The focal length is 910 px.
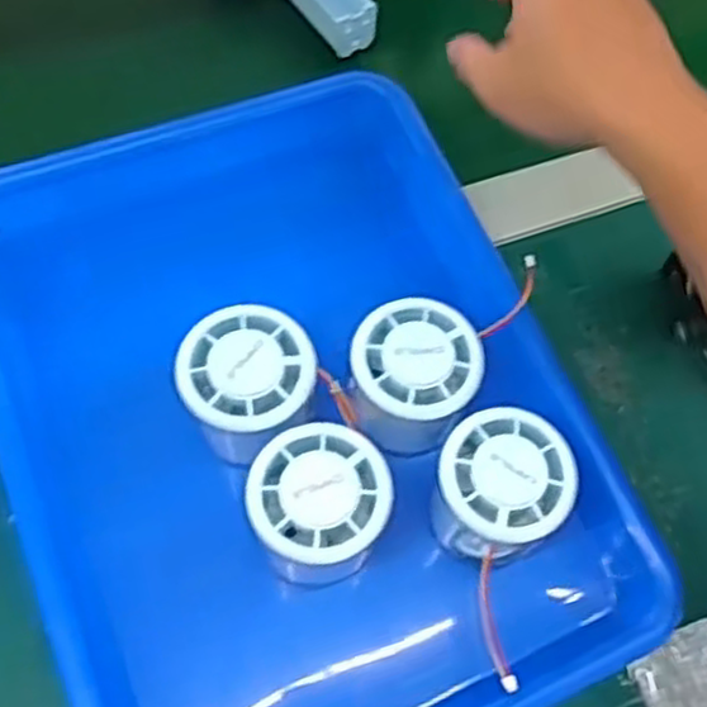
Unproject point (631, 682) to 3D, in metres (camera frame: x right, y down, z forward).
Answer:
(0.124, 0.146, 0.404)

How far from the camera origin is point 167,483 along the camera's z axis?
43.2cm

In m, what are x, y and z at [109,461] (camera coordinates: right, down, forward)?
(-0.111, 0.049, 0.429)

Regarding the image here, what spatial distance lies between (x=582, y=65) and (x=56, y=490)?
0.948ft

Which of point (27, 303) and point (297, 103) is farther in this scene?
point (297, 103)

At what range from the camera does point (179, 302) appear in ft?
1.555

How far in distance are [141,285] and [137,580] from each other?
148 mm

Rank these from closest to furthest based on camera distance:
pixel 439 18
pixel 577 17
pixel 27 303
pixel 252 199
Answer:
pixel 577 17 → pixel 27 303 → pixel 252 199 → pixel 439 18

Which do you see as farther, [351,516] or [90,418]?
[90,418]

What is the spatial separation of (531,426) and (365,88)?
218 millimetres

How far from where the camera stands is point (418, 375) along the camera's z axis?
0.396 meters

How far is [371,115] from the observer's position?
495 millimetres

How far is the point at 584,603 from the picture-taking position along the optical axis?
0.396m

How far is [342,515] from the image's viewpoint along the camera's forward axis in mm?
370

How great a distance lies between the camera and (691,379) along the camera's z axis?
1.511ft

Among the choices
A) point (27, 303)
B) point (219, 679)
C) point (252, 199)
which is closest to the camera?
point (219, 679)

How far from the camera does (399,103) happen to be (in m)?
0.492

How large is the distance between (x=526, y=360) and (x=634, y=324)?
0.243 feet

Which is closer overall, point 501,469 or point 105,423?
point 501,469

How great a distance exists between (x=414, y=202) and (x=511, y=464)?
167mm

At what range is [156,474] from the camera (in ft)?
1.421

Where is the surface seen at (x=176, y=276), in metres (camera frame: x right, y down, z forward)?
(-0.091, -0.040, 0.478)

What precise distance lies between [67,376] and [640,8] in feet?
1.006
